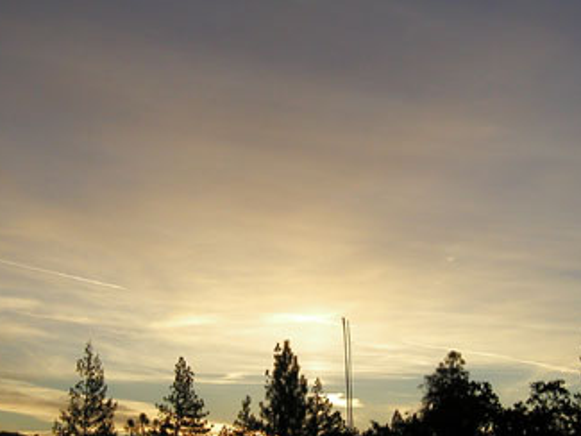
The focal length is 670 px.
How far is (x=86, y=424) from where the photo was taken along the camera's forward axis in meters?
46.1

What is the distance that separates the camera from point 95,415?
4668 cm

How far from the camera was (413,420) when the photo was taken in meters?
10.5

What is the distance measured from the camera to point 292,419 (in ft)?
148

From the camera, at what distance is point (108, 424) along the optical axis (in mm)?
46511

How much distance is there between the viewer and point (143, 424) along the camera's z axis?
53363 mm

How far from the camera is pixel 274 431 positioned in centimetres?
4404
